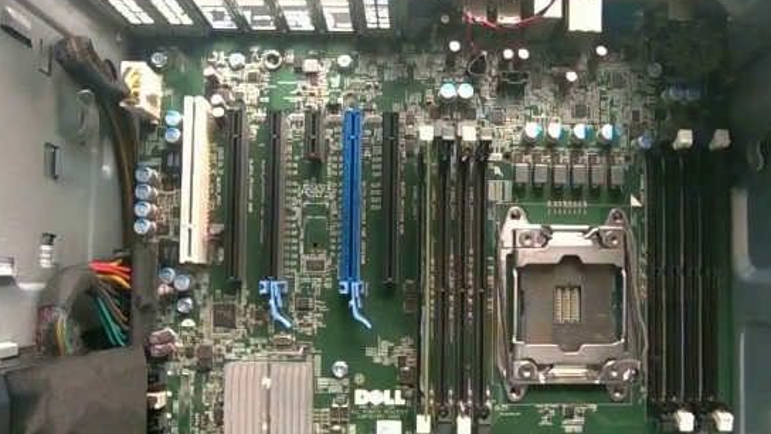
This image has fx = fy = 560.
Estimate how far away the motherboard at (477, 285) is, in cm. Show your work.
True size ≈ 30.6 cm
Opposite edges: (159, 293), (726, 280)
Apparent size = √((726 − 159)² + (293 − 280)²) = 567 px
Distance from the camera = focal length × true size / apparent size = 560 × 30.6 / 567 = 30.2 cm
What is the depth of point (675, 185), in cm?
30.6
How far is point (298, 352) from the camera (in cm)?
29.6
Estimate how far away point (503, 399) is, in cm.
30.2
